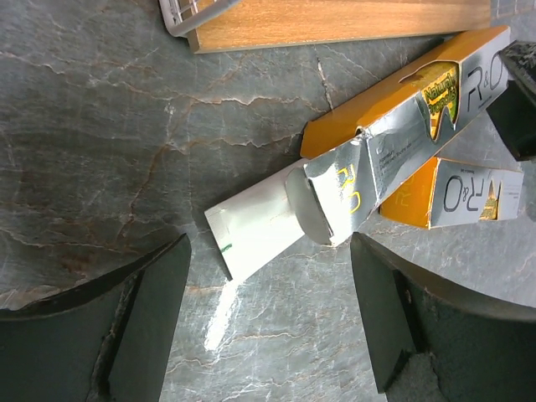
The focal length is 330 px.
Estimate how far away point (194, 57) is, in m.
0.14
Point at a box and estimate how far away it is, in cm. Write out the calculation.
Position in the image: (449, 193)
Edges: (446, 225), (457, 162)
Size in pixels = sqrt((457 - 446)^2 + (225 - 162)^2) = 64 px
Actual size ≈ 4.6 cm
Distance from the camera = focal length * actual size / size in pixels = 330 * 4.6 / 64 = 23.7 cm
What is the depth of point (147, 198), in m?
0.14
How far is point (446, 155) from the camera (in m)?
0.30
